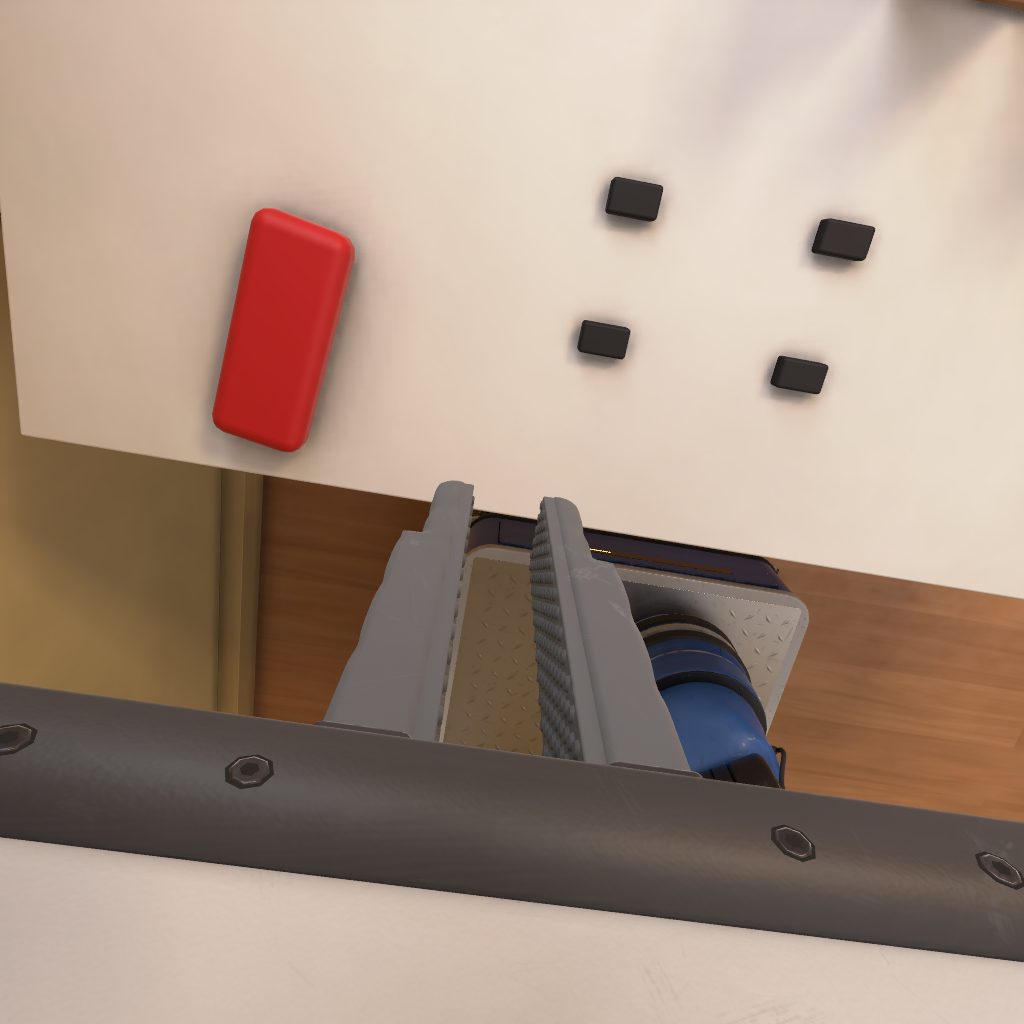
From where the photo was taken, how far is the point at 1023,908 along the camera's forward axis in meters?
0.068

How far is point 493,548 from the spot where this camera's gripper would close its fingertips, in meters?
0.749

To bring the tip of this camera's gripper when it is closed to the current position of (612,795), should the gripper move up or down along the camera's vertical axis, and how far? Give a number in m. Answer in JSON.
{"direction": "down", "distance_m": 0.028}

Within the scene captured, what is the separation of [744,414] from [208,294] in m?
0.329

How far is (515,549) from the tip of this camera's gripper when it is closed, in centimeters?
75.4

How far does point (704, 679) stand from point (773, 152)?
25.10 inches

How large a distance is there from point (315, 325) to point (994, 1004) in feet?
1.217

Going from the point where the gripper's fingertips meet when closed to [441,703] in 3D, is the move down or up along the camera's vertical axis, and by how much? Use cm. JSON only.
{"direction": "down", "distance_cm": 2.7}

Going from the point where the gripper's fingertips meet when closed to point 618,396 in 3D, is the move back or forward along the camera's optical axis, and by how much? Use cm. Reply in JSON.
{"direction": "forward", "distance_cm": 19.5}

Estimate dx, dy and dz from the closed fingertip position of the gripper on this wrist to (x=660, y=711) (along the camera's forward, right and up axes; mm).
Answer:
(-100, 27, -29)

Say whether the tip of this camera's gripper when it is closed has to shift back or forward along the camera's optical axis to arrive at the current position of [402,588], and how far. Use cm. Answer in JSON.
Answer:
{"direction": "back", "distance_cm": 7.6}

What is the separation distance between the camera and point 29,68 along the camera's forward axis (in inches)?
13.55

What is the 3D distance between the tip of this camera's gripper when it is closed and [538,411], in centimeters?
21.0

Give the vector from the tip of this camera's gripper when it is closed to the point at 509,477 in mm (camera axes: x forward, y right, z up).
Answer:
(214, 1, 26)

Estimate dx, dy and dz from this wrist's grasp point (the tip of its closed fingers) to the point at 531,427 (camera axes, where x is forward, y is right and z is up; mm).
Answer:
(202, 15, 57)

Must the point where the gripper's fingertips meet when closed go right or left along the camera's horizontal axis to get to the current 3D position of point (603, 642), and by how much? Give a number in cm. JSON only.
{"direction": "right", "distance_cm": 2.0}

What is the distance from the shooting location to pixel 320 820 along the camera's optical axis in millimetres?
64

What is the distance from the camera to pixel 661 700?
11.1 centimetres

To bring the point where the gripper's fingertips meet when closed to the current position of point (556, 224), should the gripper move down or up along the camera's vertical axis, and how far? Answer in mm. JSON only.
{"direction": "up", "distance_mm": 166}

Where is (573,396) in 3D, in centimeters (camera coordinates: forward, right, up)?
(40.3, 3.8, 7.1)
